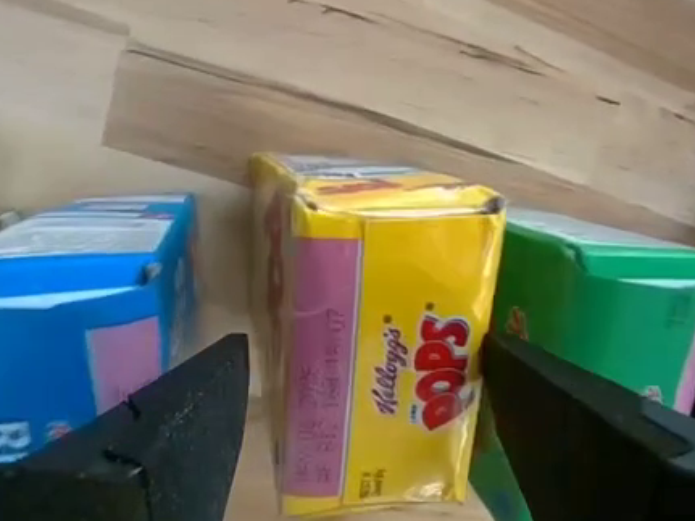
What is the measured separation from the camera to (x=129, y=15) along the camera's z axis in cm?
18.5

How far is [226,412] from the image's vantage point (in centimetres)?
8.7

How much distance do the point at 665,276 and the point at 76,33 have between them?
197 millimetres

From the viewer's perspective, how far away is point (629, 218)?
25.2 cm

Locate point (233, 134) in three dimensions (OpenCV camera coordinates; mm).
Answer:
(-45, -49, 203)

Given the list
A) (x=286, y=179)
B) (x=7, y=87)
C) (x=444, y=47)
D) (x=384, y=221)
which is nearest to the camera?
(x=384, y=221)

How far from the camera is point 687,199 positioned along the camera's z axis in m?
0.256

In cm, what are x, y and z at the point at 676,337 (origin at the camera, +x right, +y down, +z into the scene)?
(7.0, 1.7, 11.4)

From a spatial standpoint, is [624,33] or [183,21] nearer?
[183,21]

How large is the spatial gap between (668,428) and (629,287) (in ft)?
0.158

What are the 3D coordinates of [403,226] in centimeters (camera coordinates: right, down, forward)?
(1.0, -0.6, 9.5)

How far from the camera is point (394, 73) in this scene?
0.692 ft

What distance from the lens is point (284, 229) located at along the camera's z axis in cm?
10.8

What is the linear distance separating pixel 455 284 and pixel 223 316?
0.142 metres

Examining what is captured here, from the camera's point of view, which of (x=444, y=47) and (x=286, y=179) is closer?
(x=286, y=179)

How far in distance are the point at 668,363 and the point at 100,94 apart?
0.640 feet

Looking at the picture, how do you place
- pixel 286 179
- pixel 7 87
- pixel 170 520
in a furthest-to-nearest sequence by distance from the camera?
pixel 7 87 > pixel 286 179 > pixel 170 520

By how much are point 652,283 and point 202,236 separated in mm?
158

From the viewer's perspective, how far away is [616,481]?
6.7cm

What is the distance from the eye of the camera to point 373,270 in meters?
0.097

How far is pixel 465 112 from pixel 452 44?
0.090 feet

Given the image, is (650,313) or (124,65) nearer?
(650,313)

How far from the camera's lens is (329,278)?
0.096 m
